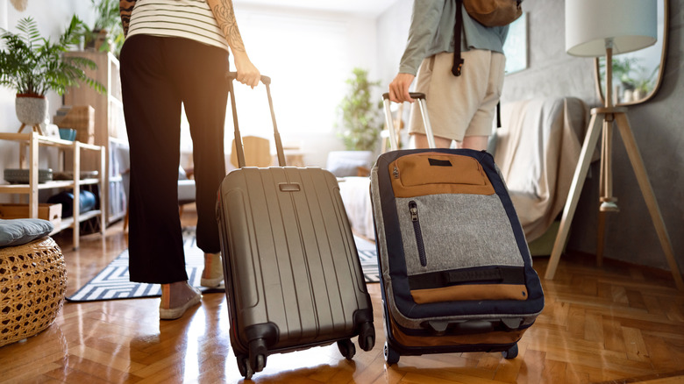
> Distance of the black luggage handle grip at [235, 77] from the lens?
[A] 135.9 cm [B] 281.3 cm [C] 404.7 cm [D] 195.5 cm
[D]
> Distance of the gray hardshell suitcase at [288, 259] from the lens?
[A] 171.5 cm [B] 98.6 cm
[A]
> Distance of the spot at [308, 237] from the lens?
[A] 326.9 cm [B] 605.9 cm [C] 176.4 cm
[C]
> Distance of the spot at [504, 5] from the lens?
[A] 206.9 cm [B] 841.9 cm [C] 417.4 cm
[A]
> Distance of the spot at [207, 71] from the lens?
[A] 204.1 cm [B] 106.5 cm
[A]
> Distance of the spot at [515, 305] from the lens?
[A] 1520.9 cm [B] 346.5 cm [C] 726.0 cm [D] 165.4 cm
[D]
